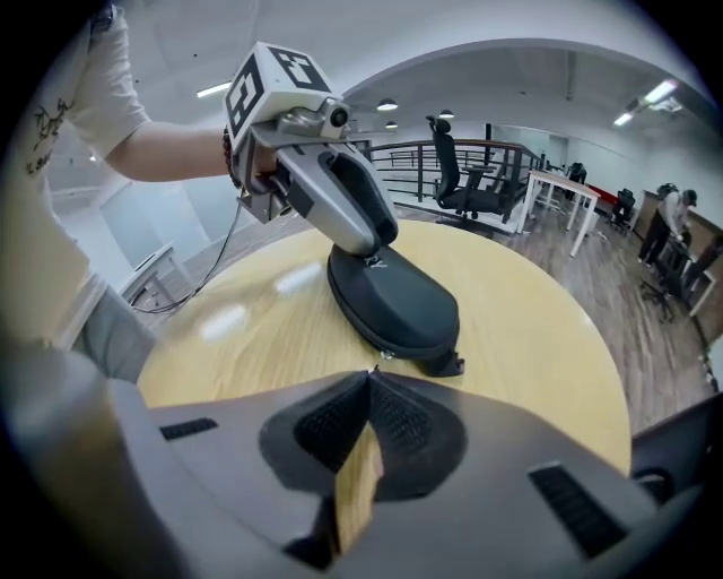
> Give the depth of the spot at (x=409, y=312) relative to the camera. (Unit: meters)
~0.112 m
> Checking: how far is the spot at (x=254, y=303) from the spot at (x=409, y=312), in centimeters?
~20.0 cm
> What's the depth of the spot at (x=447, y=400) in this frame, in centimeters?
~6.5 cm
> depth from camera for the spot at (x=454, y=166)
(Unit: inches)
~52.5 in
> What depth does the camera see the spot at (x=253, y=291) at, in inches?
~8.8 in
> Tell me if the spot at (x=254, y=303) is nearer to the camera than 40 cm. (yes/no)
Yes
